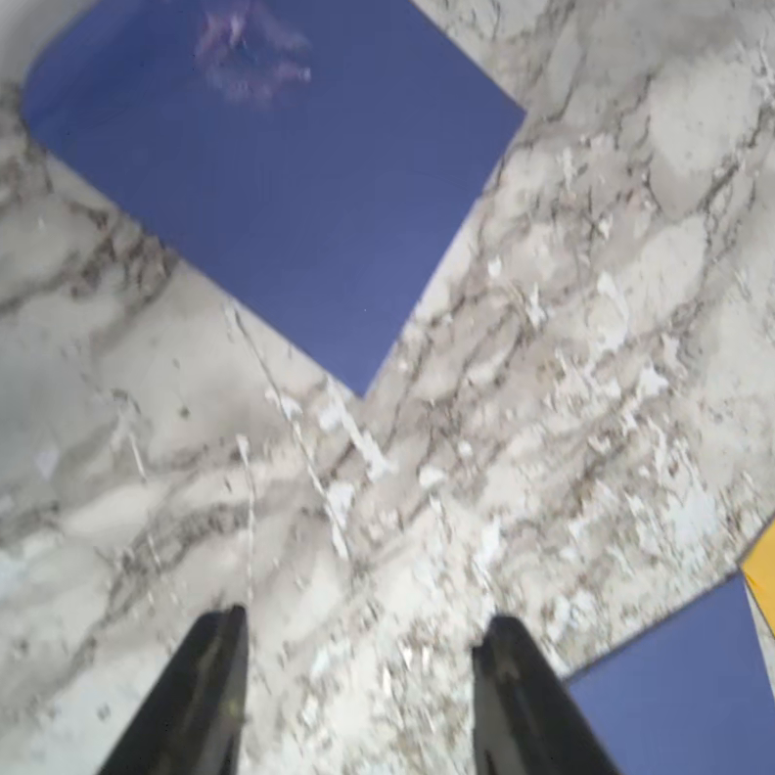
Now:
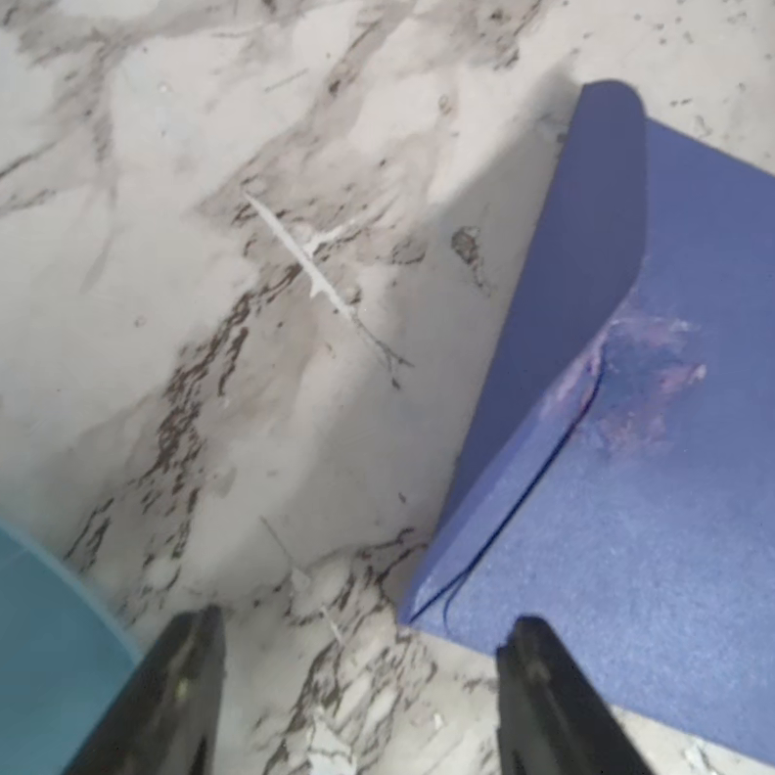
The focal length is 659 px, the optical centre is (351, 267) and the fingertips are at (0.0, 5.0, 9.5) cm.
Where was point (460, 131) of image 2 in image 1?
out of view
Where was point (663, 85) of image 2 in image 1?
out of view
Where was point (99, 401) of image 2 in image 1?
out of view
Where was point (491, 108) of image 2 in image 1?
out of view
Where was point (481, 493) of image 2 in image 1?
[120, 80]
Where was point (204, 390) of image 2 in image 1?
out of view
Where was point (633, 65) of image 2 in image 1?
out of view
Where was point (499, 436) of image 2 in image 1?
[142, 50]
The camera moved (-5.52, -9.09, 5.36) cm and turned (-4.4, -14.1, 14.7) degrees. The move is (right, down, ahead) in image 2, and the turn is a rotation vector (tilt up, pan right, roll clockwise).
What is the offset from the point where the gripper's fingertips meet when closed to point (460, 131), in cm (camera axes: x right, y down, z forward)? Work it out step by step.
Match in image 1: out of view, so can't triangulate
Depth by eye ≈ 14.1 cm
Right of the camera ≈ 2.3 cm
Down from the camera ≈ -2.7 cm
Offset = (right, down, depth) − fingertips = (2.3, -2.7, 14.1) − (0.0, 5.0, 9.5) = (2.3, -7.7, 4.6) cm
If I closed now, would that point be between the fingertips? no
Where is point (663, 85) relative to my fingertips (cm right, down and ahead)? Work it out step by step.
Match in image 1: out of view, so can't triangulate
Depth by eye ≈ 14.7 cm
Right of the camera ≈ 7.0 cm
Down from the camera ≈ -3.8 cm
Offset = (right, down, depth) − fingertips = (7.0, -3.8, 14.7) − (0.0, 5.0, 9.5) = (7.0, -8.8, 5.2) cm
If I closed now, would that point be between the fingertips? no
